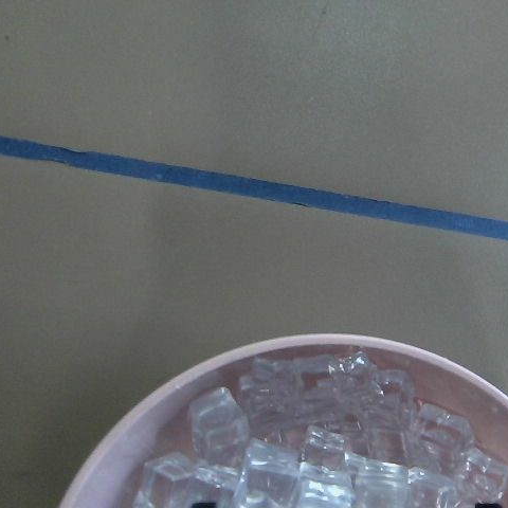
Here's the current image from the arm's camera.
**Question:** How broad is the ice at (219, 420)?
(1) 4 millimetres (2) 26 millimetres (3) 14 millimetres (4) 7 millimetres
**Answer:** (2) 26 millimetres

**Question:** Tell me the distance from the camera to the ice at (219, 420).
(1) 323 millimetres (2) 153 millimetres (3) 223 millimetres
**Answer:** (3) 223 millimetres

